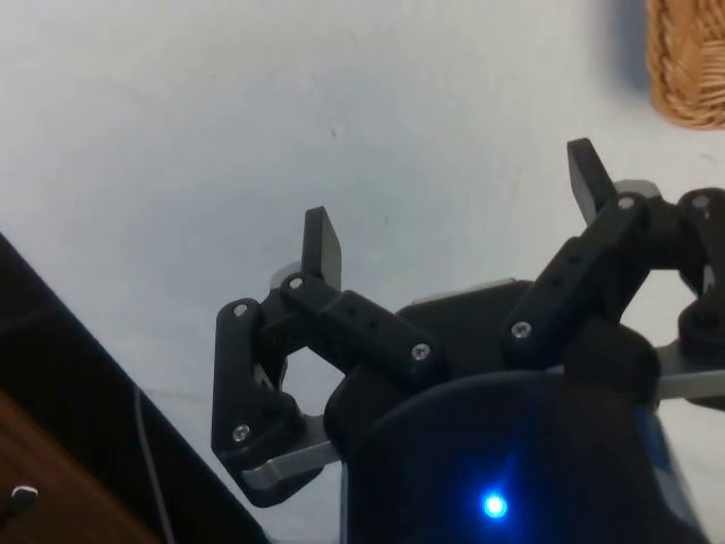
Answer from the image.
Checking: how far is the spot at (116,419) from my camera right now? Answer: 32.8 inches, roughly.
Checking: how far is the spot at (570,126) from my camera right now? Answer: 18.3 inches, roughly.
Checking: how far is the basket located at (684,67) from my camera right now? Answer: 15.3 inches, roughly.
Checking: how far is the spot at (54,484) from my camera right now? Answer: 36.1 inches, roughly.
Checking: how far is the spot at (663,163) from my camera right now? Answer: 19.0 inches, roughly.
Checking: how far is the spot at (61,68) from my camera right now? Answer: 18.1 inches, roughly.
